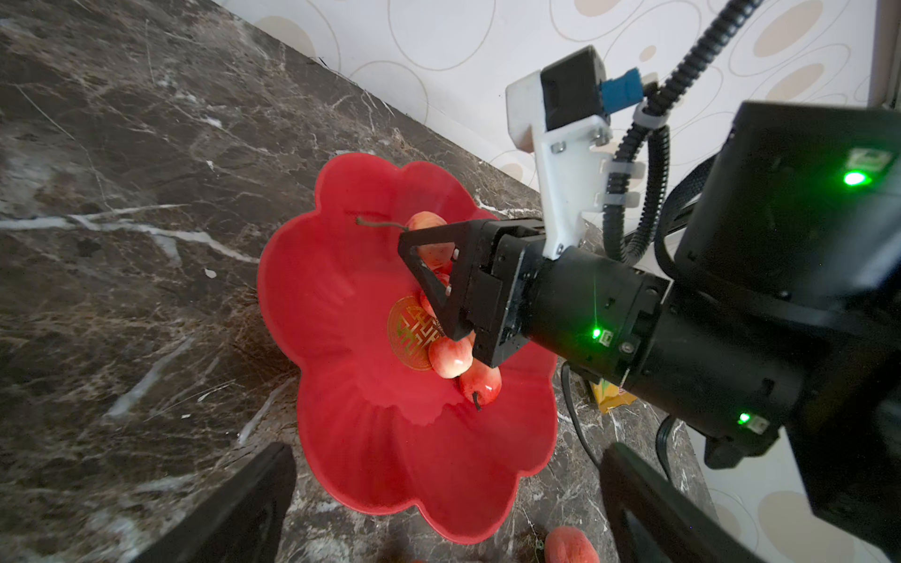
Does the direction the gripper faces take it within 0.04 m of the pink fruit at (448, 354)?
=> Nope.
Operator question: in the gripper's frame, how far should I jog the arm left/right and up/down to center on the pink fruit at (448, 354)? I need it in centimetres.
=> 0.2 right, 6.8 down
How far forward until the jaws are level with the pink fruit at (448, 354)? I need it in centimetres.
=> 12.9
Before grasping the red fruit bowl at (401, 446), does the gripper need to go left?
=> Yep.
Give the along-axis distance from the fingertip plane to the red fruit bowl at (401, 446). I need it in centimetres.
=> 7.4
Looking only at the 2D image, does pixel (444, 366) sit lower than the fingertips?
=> Nope.
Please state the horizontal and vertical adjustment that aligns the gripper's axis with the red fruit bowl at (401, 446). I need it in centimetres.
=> 2.8 left, 9.3 down
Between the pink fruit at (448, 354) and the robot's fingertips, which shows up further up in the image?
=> The pink fruit at (448, 354).
